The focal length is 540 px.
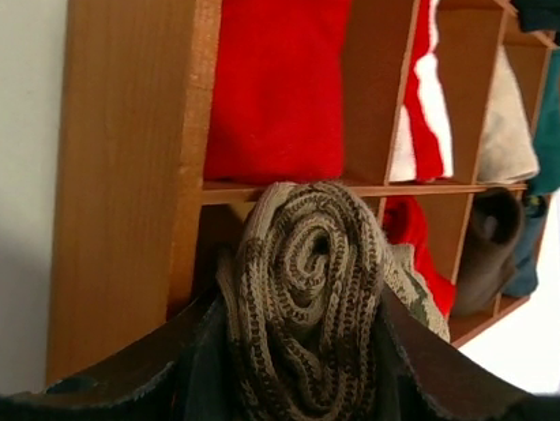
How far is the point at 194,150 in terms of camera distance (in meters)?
0.114

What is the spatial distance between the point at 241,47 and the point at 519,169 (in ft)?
0.561

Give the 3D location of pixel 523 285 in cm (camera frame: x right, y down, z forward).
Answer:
(17.2, 5.3, 36.0)

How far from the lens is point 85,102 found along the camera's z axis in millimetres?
134

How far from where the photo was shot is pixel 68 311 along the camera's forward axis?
0.143 meters

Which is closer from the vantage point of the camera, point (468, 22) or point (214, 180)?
point (214, 180)

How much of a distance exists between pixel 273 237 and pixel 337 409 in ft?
0.137

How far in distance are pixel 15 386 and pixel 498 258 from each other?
20.9cm

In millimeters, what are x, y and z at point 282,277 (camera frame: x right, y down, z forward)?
(1, 16, 125)

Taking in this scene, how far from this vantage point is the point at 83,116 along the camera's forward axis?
0.135 metres

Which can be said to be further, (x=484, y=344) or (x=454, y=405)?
(x=484, y=344)

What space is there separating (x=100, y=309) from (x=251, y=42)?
75mm

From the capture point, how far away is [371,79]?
18.1 centimetres

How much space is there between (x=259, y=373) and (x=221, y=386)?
0.034ft

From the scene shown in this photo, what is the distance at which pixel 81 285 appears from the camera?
13.9 cm

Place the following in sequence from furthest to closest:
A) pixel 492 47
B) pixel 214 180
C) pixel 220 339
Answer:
pixel 492 47 → pixel 214 180 → pixel 220 339

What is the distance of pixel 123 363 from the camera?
8.7 cm

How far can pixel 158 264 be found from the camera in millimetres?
118

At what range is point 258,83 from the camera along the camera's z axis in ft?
0.447

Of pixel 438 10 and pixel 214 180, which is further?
pixel 438 10

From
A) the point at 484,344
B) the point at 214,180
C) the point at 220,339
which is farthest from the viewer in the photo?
the point at 484,344

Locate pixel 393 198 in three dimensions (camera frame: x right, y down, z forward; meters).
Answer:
(0.042, -0.005, 0.196)
